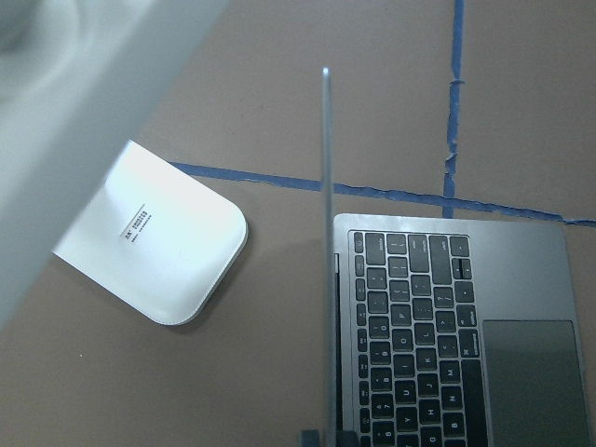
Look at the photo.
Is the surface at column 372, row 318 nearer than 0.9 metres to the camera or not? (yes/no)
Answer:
yes
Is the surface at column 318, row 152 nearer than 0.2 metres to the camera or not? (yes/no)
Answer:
no
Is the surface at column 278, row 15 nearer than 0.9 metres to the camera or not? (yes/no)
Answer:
yes
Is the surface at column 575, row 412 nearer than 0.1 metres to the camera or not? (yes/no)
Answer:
no
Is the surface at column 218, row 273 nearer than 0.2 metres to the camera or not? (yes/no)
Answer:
no
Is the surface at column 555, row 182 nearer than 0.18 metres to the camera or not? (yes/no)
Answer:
no
